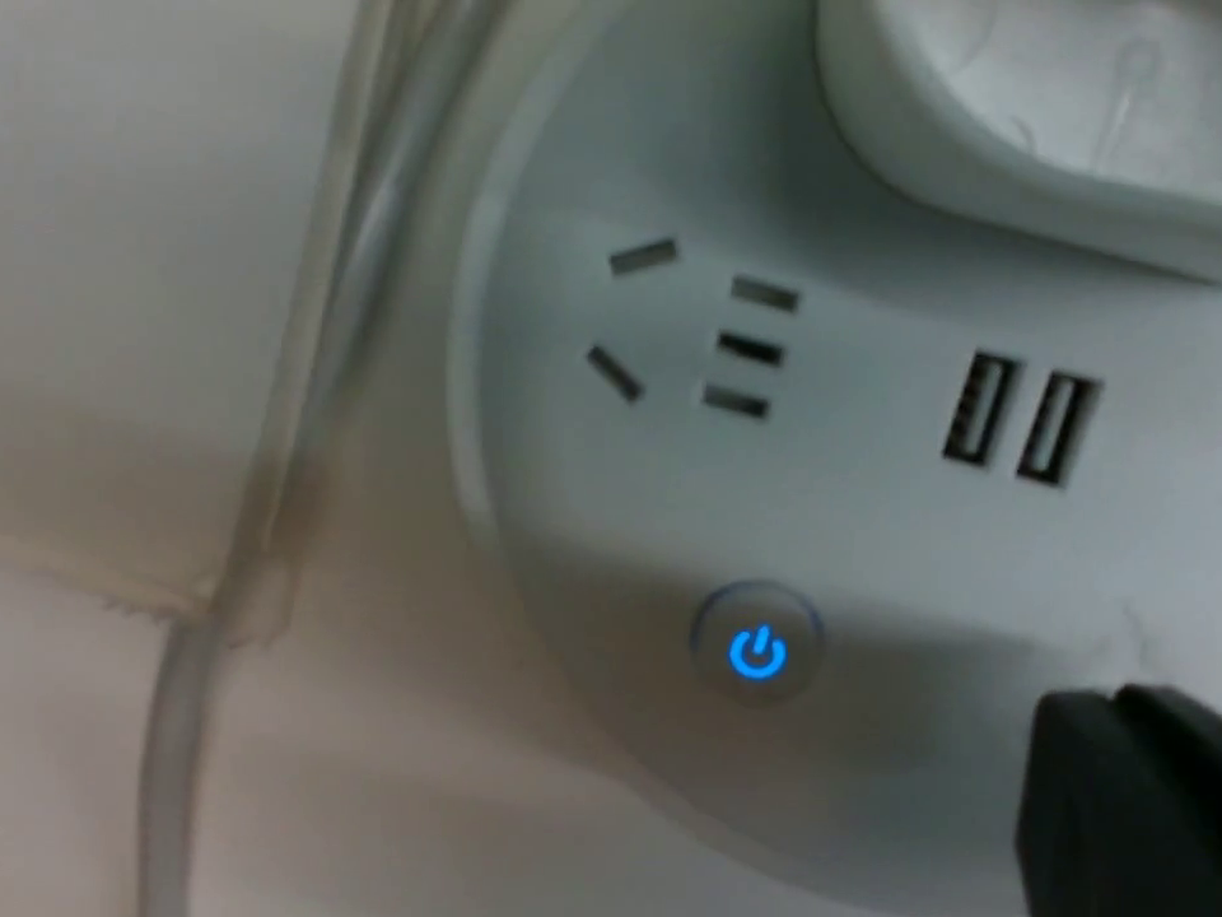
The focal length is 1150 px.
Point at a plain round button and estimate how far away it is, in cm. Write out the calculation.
Pixel: (759, 628)
Endpoints: (690, 643), (822, 643)
Apparent span = 822 − 690 = 132 px
Real span ≈ 1.6 cm
Distance from the camera = focal length × real span / apparent span = 1150 × 1.6 / 132 = 13.9 cm
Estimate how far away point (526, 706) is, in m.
0.172
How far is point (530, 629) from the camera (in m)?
0.140
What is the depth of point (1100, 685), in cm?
13.3
